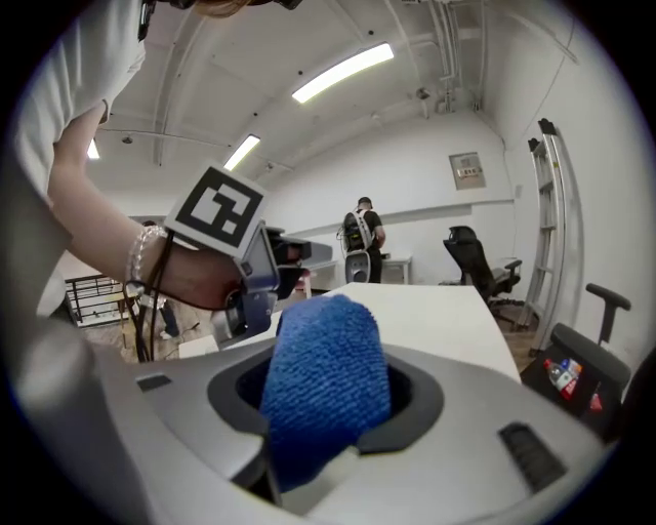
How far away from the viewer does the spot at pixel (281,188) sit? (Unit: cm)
386.1 cm
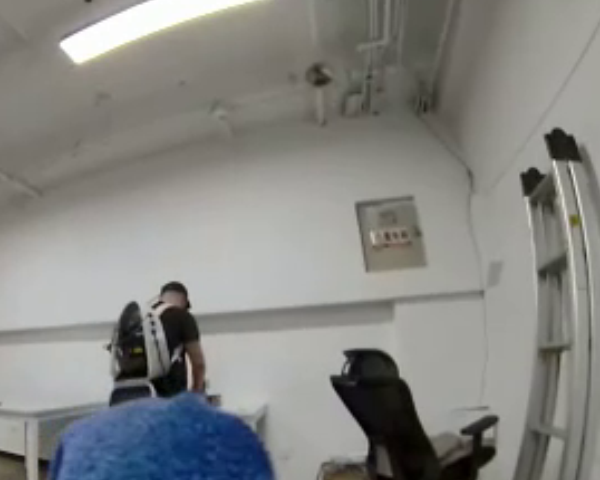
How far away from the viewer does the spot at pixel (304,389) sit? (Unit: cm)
246.6 cm
